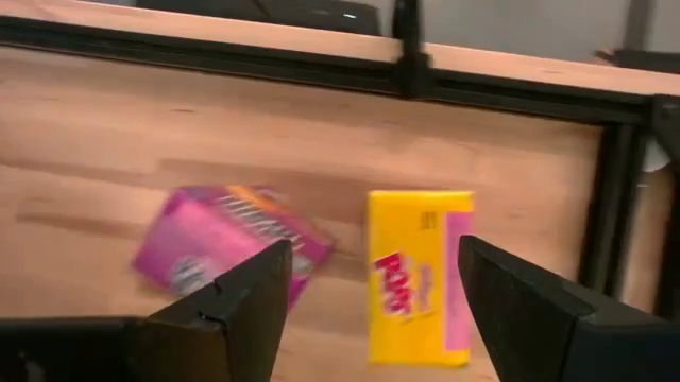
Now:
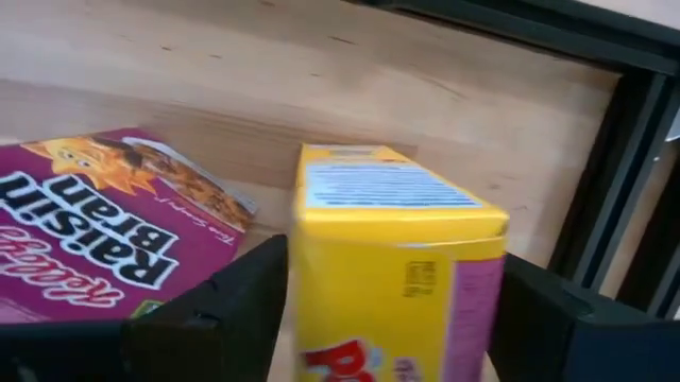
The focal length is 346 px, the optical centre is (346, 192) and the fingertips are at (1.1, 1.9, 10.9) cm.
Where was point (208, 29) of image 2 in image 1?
[306, 123]
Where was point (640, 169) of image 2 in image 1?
[629, 193]
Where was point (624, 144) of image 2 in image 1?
[611, 177]
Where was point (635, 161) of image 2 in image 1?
[623, 188]
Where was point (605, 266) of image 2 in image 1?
[623, 278]
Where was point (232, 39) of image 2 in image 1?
[321, 128]
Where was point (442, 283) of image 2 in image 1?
[440, 222]
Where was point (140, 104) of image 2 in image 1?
[265, 170]
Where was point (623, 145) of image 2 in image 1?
[611, 178]
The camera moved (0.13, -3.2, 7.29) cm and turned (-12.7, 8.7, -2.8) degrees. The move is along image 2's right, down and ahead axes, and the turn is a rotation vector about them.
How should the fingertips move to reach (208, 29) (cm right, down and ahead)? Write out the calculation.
In image 1: (306, 123)
Lens distortion: small
With the camera's turn undone = (306, 123) rotated by (12.7, -8.7, 2.8) degrees = (252, 31)
Parallax in x = 252 − 208 = 44 px
Pixels from centre = 252 − 346 = -94 px
Depth = (focal length × move right − pixels from centre × move ahead) ÷ parallax = (346 × 0.13 − (-94) × 7.29) ÷ 44 = (44.98 − (-685.26)) ÷ 44 = 730.24 ÷ 44 = 16.6 cm
Right of the camera = (x − centre x) × depth ÷ focal length = (208 − 346) × 16.6 ÷ 346 = -6.6 cm
Down from the camera = (y − centre y) × depth ÷ focal length = (29 − 192) × 16.6 ÷ 346 = -7.8 cm
From the fingertips = (right, down, depth) − fingertips = (-6.6, -7.8, 16.6) − (1.1, 1.9, 10.9) = (-7.7, -9.7, 5.7) cm
Is that point where the fingertips would close? no
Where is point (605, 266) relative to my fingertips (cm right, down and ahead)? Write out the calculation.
In image 1: (623, 278)
Lens distortion: small
With the camera's turn undone = (623, 278) rotated by (12.7, -8.7, 2.8) degrees = (537, 206)
Parallax in x = 537 − 605 = -68 px
Pixels from centre = 537 − 346 = 191 px
Depth = (focal length × move right − pixels from centre × move ahead) ÷ parallax = (346 × 0.13 − 191 × 7.29) ÷ (-68) = (44.98 − 1392.39) ÷ (-68) = -1347.41 ÷ (-68) = 19.8 cm
Right of the camera ≈ 15.0 cm
Down from the camera ≈ 4.3 cm
From the fingertips = (right, down, depth) − fingertips = (15.0, 4.3, 19.8) − (1.1, 1.9, 10.9) = (13.9, 2.4, 8.9) cm
Is that point where the fingertips would close? no
